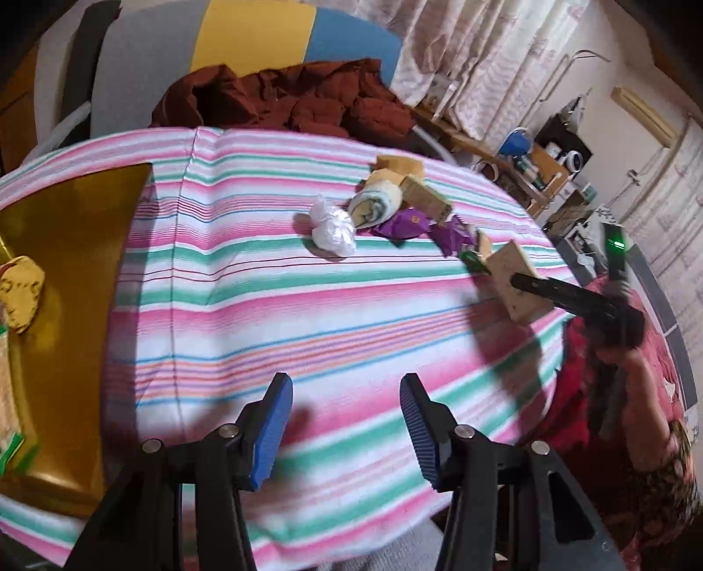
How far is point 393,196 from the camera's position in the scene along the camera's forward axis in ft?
0.89

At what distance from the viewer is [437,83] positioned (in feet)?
2.98

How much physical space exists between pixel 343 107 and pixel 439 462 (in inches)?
38.12

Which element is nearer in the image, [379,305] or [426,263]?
[379,305]

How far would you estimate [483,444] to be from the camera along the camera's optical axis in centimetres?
6.6

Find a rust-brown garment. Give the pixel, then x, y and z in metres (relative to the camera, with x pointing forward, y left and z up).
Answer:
(281, 96), at (0.667, 0.208, 0.686)

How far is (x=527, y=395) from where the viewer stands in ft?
0.80

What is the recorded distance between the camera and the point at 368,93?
2.419ft

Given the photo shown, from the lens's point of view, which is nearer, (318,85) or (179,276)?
(179,276)

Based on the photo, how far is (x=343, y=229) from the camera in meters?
0.24

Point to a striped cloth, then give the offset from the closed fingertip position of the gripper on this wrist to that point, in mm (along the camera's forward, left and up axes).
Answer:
(307, 307), offset (81, 29, 34)

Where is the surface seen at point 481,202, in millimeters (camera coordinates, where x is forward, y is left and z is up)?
(523, -310, 236)

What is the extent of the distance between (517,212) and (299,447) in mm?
786

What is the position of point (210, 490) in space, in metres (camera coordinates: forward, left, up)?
(0.050, 0.034, -0.046)

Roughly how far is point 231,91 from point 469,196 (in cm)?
54.8

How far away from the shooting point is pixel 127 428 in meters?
0.10

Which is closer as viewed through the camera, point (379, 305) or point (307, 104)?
point (379, 305)

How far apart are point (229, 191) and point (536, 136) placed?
102.29 inches

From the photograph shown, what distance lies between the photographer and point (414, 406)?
9.3 cm

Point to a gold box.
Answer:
(66, 263)
